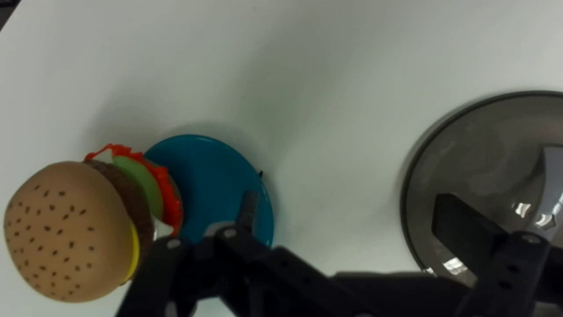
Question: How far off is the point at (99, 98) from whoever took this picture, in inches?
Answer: approx. 8.4 in

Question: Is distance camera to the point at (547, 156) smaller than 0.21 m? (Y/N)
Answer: Y

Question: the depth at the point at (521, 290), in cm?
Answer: approx. 8.2 cm

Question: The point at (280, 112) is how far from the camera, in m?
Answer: approx. 0.185 m

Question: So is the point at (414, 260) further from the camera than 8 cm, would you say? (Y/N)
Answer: Y

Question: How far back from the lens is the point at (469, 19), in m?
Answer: approx. 0.159 m

